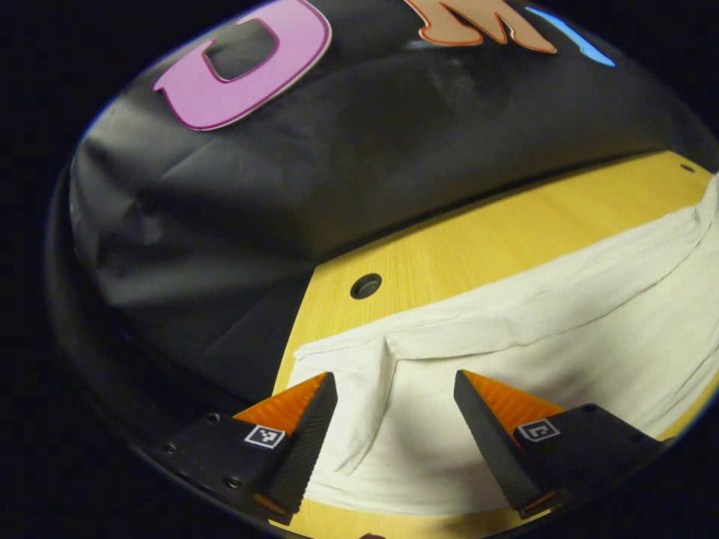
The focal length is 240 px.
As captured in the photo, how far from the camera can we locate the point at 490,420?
0.073 m

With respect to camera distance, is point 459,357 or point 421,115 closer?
point 459,357

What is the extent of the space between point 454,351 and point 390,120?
1.242 feet

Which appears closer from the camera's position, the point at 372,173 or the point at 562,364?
the point at 562,364

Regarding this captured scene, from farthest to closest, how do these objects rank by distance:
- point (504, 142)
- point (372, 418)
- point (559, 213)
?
point (504, 142) > point (559, 213) > point (372, 418)

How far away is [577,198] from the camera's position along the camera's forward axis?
0.255 metres

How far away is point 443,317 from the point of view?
0.759 feet

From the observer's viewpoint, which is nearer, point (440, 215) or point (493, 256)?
point (493, 256)

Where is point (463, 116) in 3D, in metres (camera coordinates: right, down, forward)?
(0.160, -0.295, 0.295)

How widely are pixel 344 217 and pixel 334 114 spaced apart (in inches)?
8.83

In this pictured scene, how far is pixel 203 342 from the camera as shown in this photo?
536mm

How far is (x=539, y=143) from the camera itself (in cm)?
30.2

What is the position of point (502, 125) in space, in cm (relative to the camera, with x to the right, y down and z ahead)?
(23.9, -29.6, 29.4)

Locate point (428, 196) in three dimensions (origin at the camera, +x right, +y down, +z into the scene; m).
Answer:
(0.127, -0.158, 0.421)

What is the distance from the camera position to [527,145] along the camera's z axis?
1.024 feet

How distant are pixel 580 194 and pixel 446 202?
0.264m

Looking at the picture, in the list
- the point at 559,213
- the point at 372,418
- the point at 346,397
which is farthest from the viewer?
the point at 559,213

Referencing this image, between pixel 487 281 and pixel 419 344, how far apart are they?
116 mm

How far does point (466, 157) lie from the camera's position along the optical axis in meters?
0.353

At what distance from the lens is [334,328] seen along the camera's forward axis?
32.6 cm

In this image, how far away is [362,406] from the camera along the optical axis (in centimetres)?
19.0

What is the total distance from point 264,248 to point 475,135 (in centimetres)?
48.8

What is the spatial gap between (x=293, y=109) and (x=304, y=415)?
422 millimetres
